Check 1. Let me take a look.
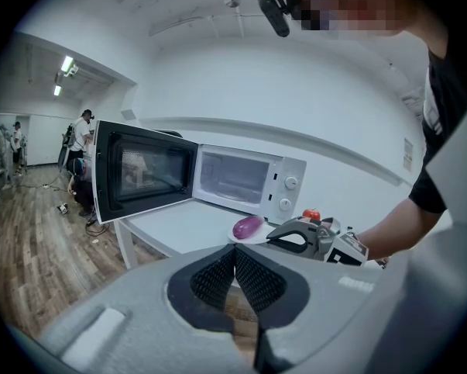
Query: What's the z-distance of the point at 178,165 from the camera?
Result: I'd say 1.4 ft.
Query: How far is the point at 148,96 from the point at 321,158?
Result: Estimated: 10.0 ft.
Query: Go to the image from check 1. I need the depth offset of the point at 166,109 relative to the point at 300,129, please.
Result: The gap is 1.1 ft.
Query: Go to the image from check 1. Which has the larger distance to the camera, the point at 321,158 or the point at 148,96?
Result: The point at 148,96.
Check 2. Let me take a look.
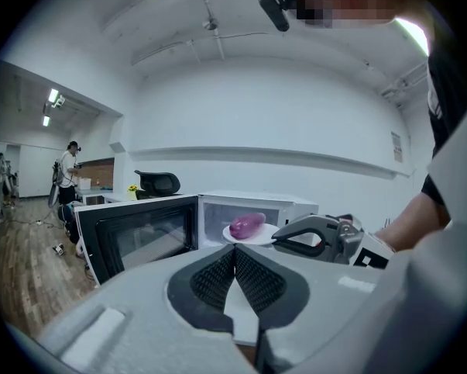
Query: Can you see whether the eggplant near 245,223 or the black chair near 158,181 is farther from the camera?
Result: The more distant is the black chair.
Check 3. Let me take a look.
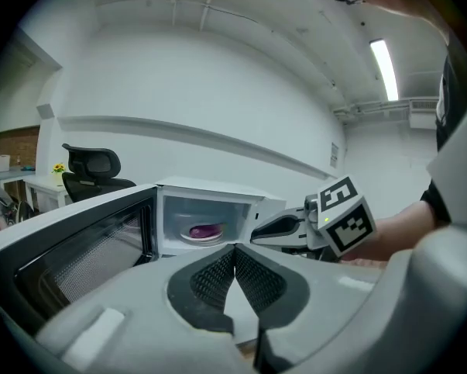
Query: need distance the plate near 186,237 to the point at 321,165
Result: About 8.8 ft, straight-line.
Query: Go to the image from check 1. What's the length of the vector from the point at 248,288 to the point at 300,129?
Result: 5.1 ft
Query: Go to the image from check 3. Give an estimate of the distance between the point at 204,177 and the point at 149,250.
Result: Around 3.9 ft, point to point.
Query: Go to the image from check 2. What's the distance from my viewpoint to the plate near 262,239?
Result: Its depth is about 0.7 ft.
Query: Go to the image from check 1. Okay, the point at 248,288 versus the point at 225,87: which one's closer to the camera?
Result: The point at 248,288 sits closer.
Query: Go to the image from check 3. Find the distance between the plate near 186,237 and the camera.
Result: About 1.2 ft.
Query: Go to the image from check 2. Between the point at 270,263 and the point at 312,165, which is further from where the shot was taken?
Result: The point at 312,165 is the more distant one.
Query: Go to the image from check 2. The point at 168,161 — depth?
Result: The depth is 5.5 ft.
